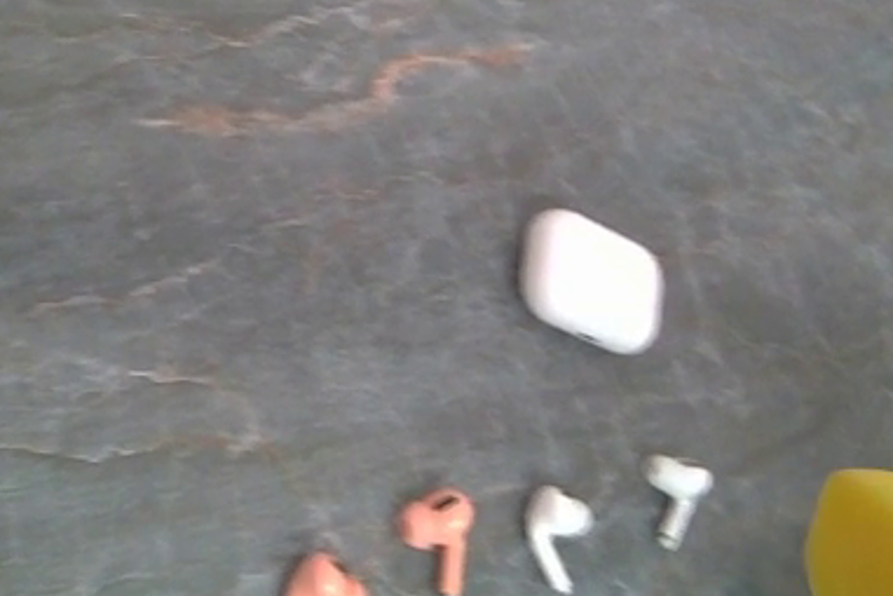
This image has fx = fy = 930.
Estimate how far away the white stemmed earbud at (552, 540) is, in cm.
30.2
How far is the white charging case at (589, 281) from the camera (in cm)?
36.5
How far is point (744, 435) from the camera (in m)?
0.375
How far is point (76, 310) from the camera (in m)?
0.260
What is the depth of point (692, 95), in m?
0.440
